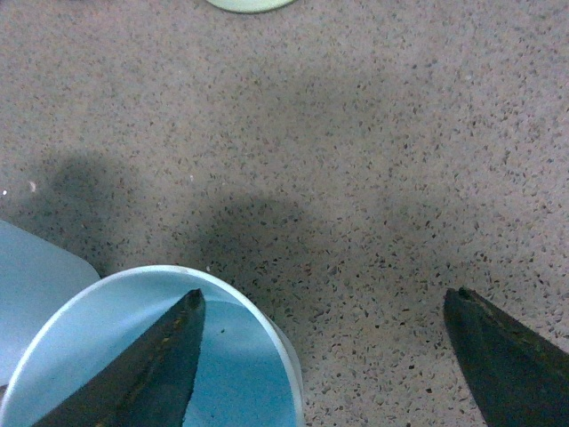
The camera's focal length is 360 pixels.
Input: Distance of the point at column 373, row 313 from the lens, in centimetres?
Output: 16.5
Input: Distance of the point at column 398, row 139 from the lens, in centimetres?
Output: 18.9
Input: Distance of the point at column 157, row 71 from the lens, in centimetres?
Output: 22.7
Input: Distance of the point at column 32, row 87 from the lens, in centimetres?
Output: 23.8
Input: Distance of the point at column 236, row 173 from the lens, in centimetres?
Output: 19.7
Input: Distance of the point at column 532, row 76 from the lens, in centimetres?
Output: 18.9
